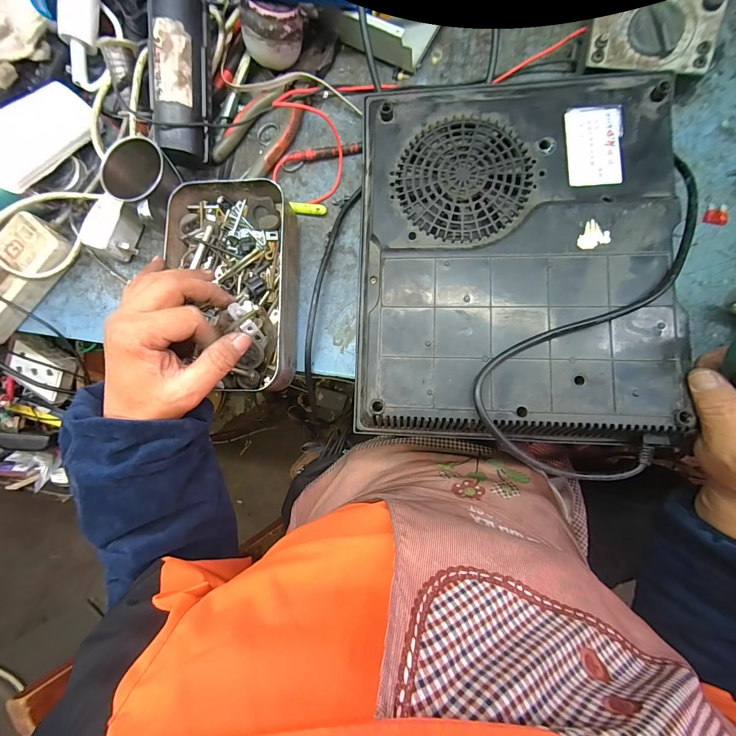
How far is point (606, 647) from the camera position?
0.683 feet

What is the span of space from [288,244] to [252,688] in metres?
0.329

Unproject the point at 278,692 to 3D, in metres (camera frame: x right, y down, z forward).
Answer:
(-0.043, 0.157, 0.162)

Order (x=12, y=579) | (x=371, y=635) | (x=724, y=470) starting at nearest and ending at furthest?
(x=371, y=635), (x=724, y=470), (x=12, y=579)

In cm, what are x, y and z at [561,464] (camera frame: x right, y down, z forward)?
(35.3, 17.5, 60.6)

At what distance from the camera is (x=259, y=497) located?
3.901 ft

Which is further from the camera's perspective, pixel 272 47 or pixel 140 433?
pixel 272 47

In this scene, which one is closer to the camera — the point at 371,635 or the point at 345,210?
the point at 371,635

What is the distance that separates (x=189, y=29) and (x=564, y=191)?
0.401 m

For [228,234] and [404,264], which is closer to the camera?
[404,264]

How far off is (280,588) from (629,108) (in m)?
0.480

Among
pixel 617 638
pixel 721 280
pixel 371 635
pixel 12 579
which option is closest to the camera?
pixel 371 635

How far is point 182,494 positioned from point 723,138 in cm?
61.5

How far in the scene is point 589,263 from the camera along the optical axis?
28.4 cm

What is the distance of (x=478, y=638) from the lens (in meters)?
0.189

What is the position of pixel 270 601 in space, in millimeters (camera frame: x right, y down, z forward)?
(-60, 145, 207)

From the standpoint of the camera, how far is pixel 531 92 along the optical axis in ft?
1.039

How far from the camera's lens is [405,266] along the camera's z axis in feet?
0.988

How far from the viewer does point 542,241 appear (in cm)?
29.1

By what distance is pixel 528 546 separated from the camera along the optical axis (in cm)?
25.9

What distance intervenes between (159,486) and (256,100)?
0.426 m

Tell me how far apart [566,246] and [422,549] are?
0.272m

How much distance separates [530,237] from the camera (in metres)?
0.292
